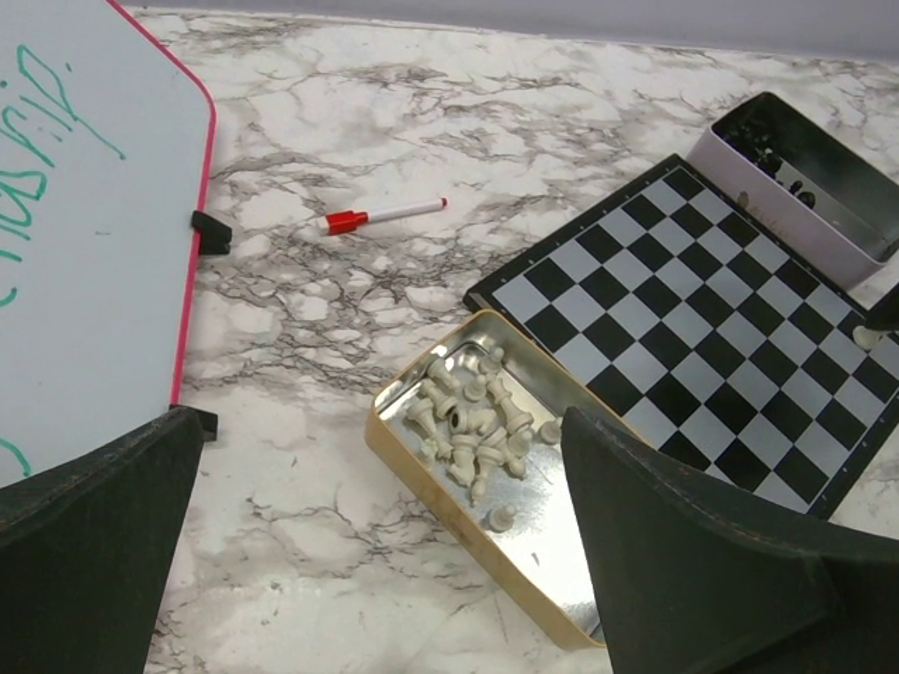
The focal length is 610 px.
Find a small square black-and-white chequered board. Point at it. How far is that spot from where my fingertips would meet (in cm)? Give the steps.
Where the fingertips would meet: at (378, 421), depth ≈ 14.9 cm
Small square black-and-white chequered board: at (673, 305), depth ≈ 48.0 cm
Forward = object depth - fingertip depth = 48.0 - 14.9 = 33.1 cm
Right of the fingertips ≈ 21.7 cm
Down from the fingertips ≈ -5.0 cm
Distance = √(forward² + right² + down²) = √(33.1² + 21.7² + (-5.0)²) = 39.9 cm
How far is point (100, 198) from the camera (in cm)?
36.4
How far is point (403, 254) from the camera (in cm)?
48.4
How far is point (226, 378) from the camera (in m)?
0.410
